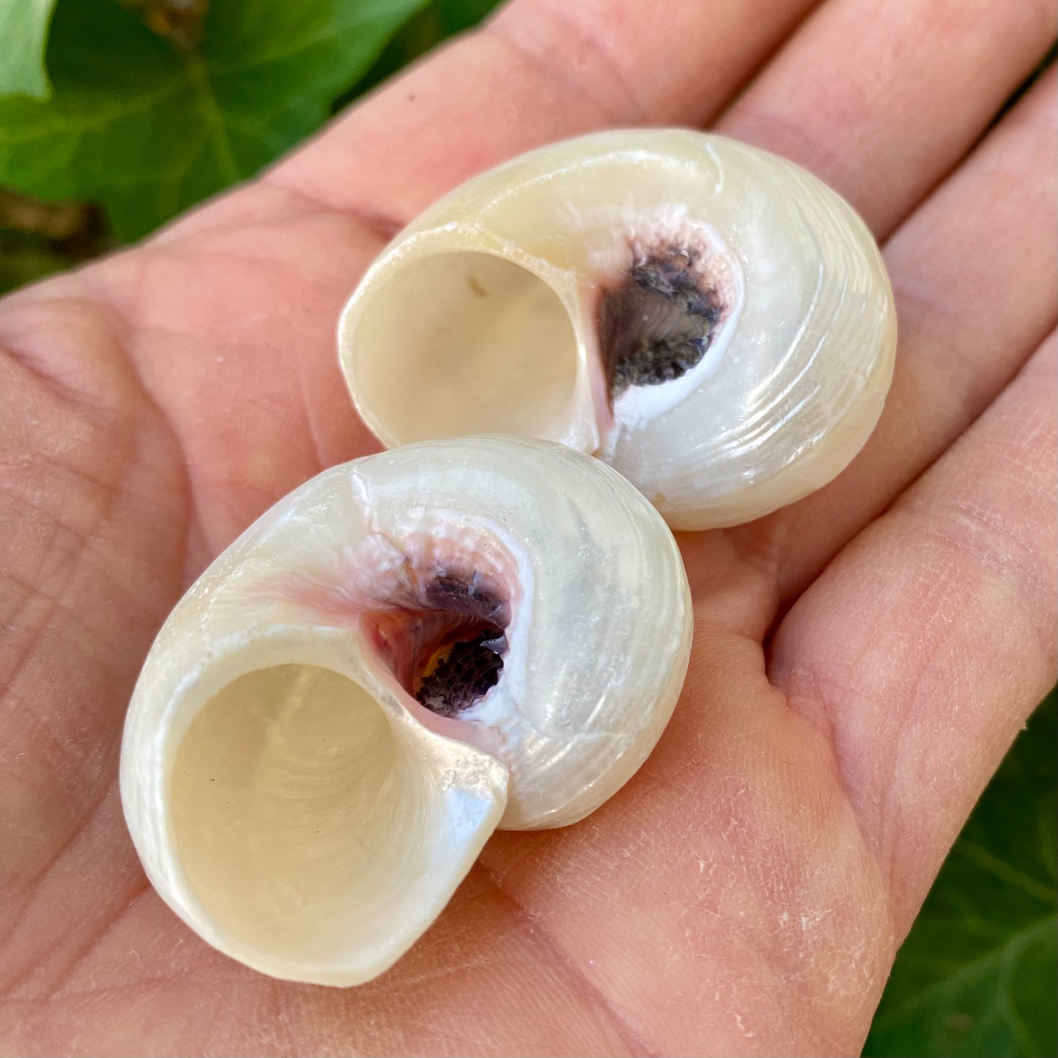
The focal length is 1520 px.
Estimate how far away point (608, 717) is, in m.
0.119
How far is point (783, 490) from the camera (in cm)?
13.9
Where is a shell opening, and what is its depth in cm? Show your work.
Location: (296, 813)
Endpoints: (275, 667), (318, 963)
Apparent size = sqrt((318 - 275)**2 + (963 - 667)**2) = 299 px
True size ~ 2.4 cm
Depth = focal length * true size / apparent size = 1520 * 2.4 / 299 = 12.2 cm
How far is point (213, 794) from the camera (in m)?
0.121
